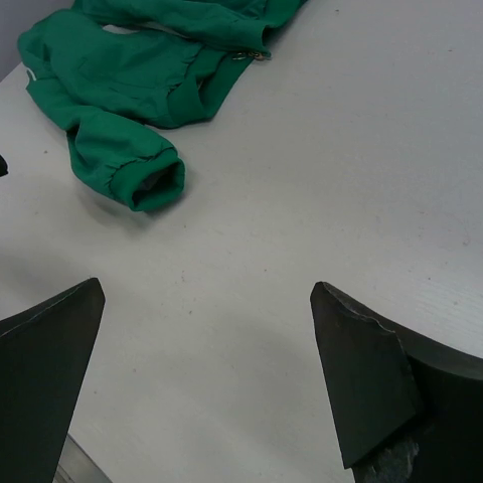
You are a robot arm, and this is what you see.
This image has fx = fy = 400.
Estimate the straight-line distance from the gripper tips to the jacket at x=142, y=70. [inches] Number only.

17

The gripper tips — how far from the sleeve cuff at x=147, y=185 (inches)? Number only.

10

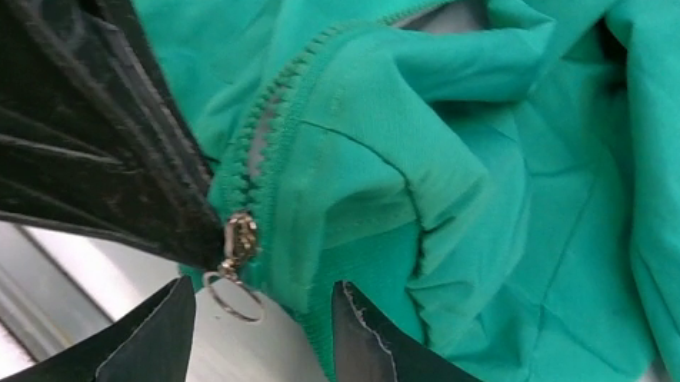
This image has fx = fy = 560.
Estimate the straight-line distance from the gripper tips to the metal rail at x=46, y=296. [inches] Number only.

7

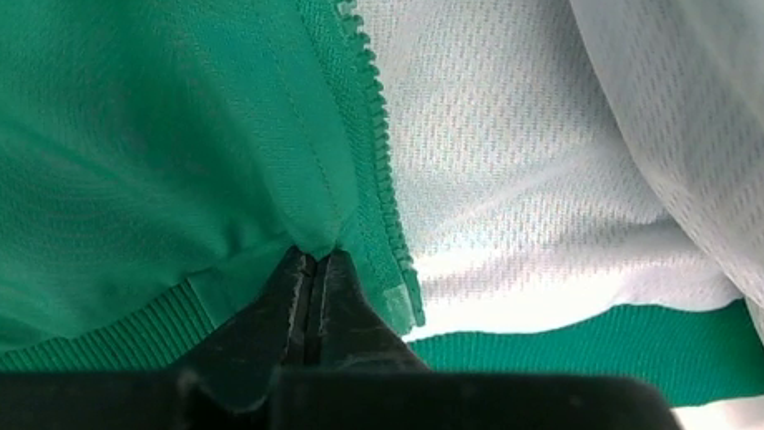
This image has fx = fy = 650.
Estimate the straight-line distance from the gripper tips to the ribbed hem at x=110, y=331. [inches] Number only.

2

